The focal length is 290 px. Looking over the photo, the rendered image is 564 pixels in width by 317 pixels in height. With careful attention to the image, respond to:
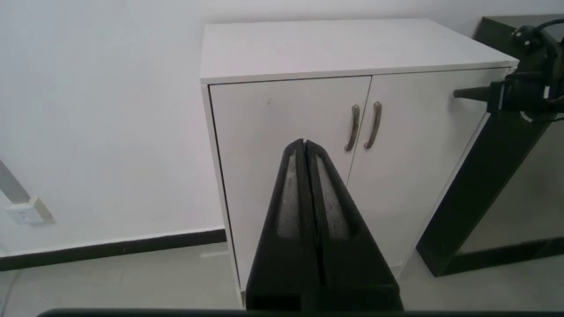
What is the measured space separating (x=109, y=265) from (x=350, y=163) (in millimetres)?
1012

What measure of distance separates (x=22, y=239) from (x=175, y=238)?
0.51 metres

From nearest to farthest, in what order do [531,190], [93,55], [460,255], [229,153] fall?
[229,153]
[93,55]
[531,190]
[460,255]

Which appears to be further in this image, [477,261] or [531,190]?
[477,261]

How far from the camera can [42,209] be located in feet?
3.04

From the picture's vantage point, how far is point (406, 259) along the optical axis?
0.96 m

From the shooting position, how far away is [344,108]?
523 millimetres

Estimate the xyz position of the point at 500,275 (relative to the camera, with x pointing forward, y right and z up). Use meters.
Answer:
(1.155, 0.890, -0.453)

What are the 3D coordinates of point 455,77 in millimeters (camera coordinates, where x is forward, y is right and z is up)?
(531, 324, 158)

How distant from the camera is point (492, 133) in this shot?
803mm

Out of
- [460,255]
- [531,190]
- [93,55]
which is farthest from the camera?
[460,255]

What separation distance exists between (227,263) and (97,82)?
757mm

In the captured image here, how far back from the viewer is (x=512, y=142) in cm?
74.8

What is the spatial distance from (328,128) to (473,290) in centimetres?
103.4

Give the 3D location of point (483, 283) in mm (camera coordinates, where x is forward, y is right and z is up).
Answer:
(1130, 802, -474)

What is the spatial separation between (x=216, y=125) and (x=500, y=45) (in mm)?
774

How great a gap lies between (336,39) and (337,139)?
8.31 inches

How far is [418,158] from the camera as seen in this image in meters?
0.66

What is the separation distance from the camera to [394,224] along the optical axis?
0.81 meters

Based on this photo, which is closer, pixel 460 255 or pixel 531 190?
pixel 531 190

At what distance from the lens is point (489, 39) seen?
781 millimetres

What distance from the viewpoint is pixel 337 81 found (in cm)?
48.6

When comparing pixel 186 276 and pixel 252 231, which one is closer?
pixel 252 231
